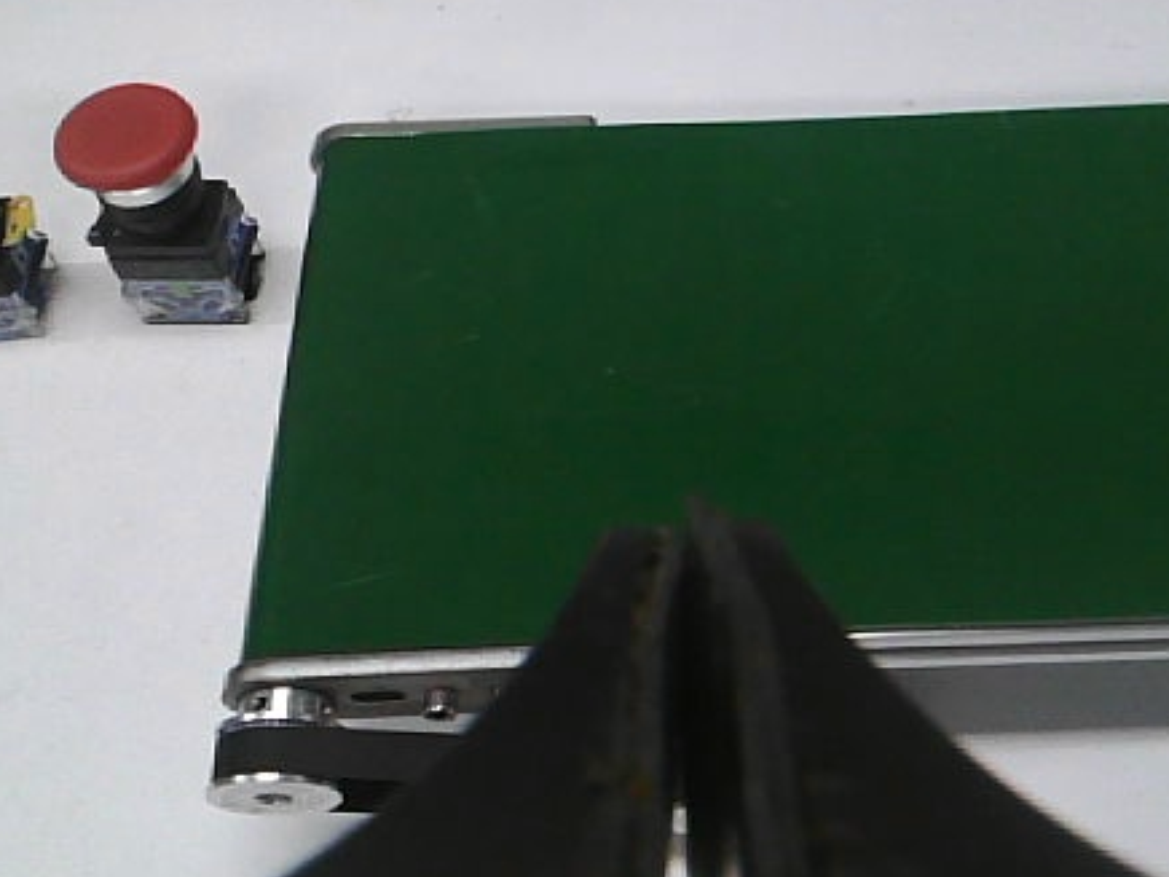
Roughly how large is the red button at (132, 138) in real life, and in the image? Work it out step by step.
True size: about 3.7 cm
Edges: (54, 138), (194, 138)
Apparent size = 194 - 54 = 140 px
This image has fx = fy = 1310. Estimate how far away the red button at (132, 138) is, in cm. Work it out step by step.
Distance = focal length * true size / apparent size = 1310 * 3.7 / 140 = 34.6 cm
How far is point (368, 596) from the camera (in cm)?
29.1
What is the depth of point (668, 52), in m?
0.48
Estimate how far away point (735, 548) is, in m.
0.11
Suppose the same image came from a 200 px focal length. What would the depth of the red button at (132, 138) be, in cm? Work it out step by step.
Distance = focal length * true size / apparent size = 200 * 3.7 / 140 = 5.3 cm
